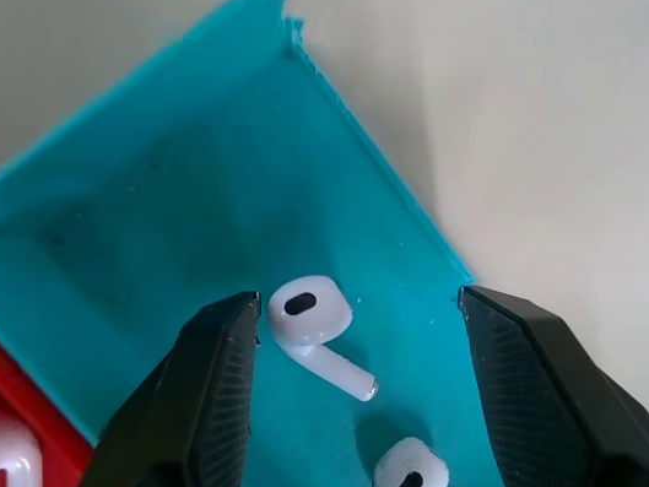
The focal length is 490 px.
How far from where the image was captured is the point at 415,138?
136mm

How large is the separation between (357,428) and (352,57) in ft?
0.333

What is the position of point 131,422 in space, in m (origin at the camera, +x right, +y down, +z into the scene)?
(-0.025, 0.023, 0.062)

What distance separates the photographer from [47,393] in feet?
0.276

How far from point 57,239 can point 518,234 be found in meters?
0.124

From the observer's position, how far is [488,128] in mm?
142

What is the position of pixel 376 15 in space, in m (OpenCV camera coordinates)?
(0.014, -0.063, 0.135)

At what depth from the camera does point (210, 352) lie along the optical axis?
0.073 m

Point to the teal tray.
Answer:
(155, 200)

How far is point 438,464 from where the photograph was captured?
122 mm

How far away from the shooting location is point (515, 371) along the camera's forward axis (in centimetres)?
7.5

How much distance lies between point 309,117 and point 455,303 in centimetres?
6.3

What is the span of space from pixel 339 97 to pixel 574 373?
92 millimetres

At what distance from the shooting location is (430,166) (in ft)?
0.447

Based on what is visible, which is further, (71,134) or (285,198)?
(285,198)

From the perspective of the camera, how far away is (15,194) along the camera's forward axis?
0.092m

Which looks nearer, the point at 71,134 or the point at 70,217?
the point at 71,134
